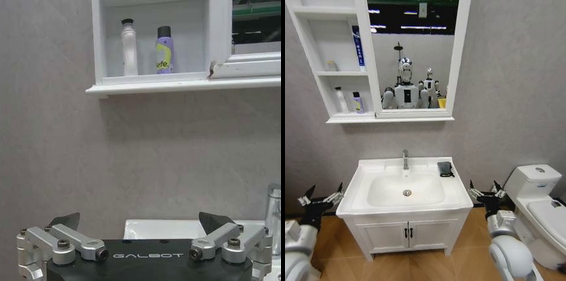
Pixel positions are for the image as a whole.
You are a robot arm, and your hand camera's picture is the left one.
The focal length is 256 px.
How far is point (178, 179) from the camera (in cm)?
72.3
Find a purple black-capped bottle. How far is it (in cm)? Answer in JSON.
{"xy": [164, 52], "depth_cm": 59.7}
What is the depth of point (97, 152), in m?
0.737
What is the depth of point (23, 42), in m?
0.700
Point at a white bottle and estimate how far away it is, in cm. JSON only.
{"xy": [129, 48], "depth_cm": 61.5}
